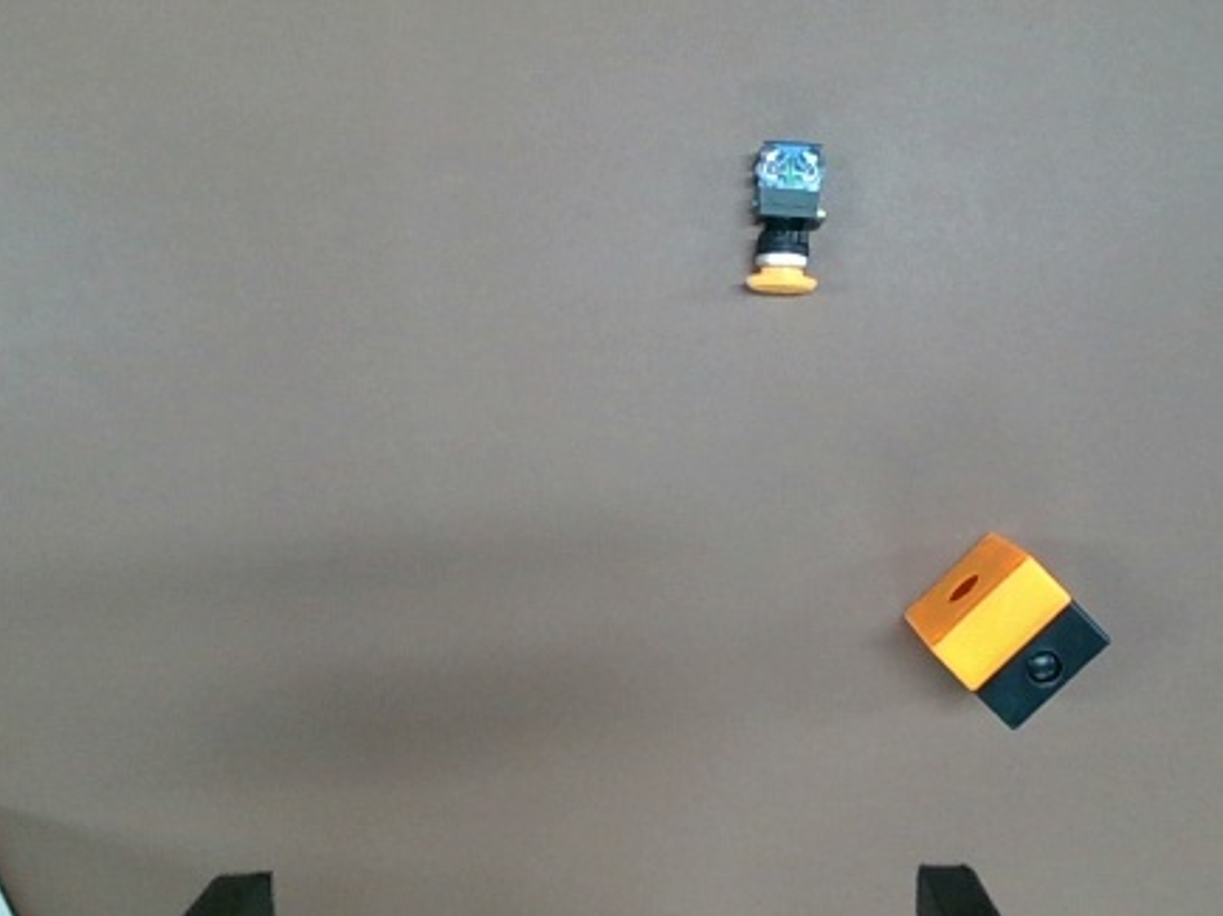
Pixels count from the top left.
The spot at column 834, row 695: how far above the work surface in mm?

approx. 0mm

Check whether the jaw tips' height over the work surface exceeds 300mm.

yes

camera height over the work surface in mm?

approx. 632mm

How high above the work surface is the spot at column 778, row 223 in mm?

approx. 17mm

